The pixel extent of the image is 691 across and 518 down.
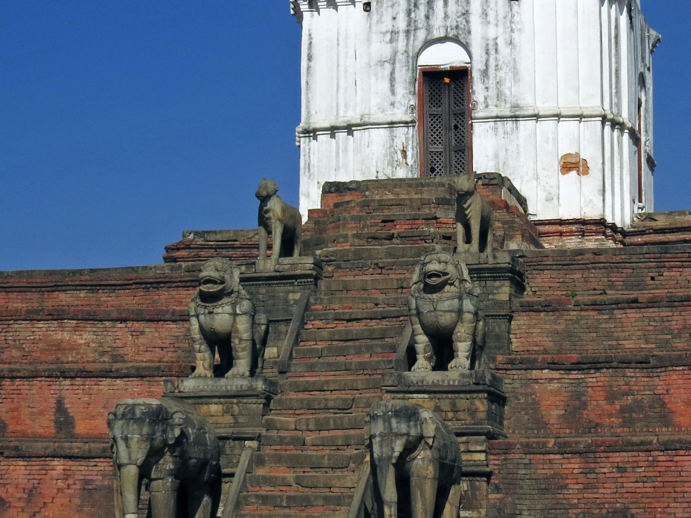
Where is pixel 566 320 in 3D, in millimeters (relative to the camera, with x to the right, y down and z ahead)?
(2938, 820, 21513)

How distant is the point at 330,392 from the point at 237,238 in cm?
774

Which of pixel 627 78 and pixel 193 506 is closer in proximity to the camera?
pixel 193 506

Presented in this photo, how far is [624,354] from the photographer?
20.6 m

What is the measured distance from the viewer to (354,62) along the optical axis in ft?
101

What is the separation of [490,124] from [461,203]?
24.4ft

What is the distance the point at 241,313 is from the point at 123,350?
371cm

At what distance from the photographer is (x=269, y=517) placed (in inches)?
739

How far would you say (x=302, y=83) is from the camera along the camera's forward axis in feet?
102

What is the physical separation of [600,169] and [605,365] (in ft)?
31.8

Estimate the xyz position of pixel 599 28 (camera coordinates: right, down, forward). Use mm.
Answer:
(4701, -4283, 29861)

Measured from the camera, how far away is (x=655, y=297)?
70.1 ft

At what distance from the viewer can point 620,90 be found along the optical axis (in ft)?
101

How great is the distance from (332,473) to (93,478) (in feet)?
10.6

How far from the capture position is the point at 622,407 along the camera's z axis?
1997 centimetres

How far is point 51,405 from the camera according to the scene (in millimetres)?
22331

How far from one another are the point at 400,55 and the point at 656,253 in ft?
28.7

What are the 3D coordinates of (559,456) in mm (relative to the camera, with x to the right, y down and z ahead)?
(2485, 2288, 18839)

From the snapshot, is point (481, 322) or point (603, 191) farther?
point (603, 191)

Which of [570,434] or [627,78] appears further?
[627,78]

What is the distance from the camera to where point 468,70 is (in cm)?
3017
